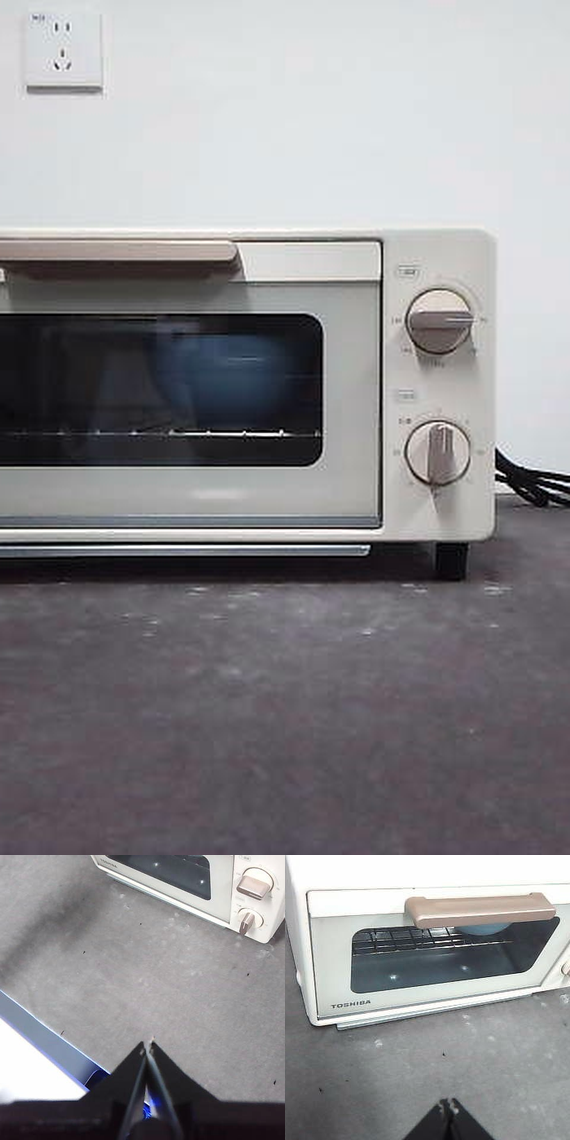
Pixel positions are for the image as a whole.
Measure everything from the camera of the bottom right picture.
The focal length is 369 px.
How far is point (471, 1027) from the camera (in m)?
0.493
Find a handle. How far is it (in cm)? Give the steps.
Position in the image: (479, 911)
Edges: (479, 897), (480, 924)
Apparent size = sqrt((480 - 479)^2 + (924 - 897)^2) = 27 px
Actual size ≈ 2.4 cm
Depth = focal length * actual size / apparent size = 369 * 2.4 / 27 = 32.8 cm
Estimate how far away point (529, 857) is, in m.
0.346
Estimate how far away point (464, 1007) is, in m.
0.494
